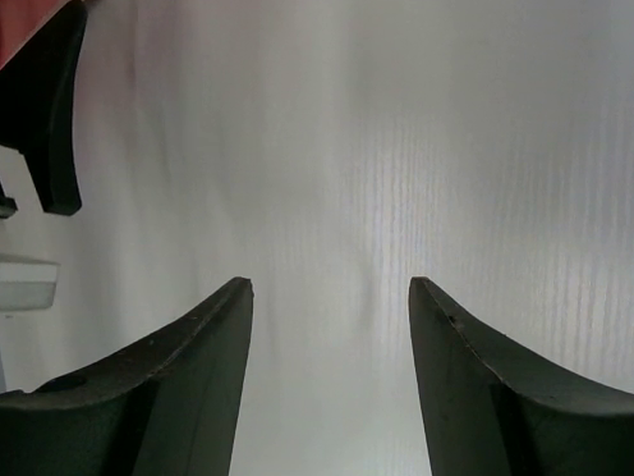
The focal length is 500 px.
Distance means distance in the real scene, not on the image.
Measure point (168,453) to point (208,470), straight line. Round it.
3 centimeters

Going by depth from the camera, is point (467,292) the nearer one relative to point (285,425)?
a) Yes
b) No
a)

Depth check: is point (372,321) in front of point (168,453) from the camera's point of view?
a) No
b) Yes
a)

Estimate the camera's range to point (331,296).
a) 49 centimeters
b) 17 centimeters
c) 29 centimeters
d) 10 centimeters
c)

Estimate the camera's range to point (208,470).
a) 41 centimeters
b) 5 centimeters
c) 10 centimeters
d) 20 centimeters
c)

What's the depth to point (364,237)?
a) 19 centimeters
b) 26 centimeters
b)

